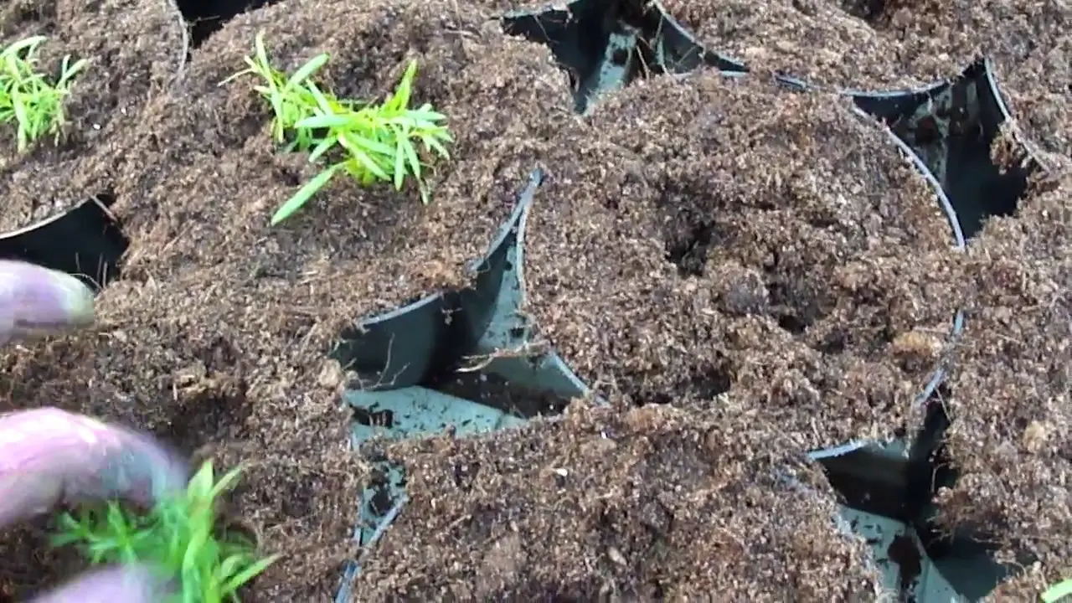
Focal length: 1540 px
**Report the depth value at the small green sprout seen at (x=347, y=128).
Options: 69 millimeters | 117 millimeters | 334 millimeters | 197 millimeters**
334 millimeters

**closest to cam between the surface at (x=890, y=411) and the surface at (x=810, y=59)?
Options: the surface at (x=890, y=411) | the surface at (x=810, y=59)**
the surface at (x=890, y=411)

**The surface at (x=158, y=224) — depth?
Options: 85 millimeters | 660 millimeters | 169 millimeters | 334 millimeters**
334 millimeters

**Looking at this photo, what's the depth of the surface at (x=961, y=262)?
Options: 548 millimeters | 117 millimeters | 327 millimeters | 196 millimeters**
327 millimeters

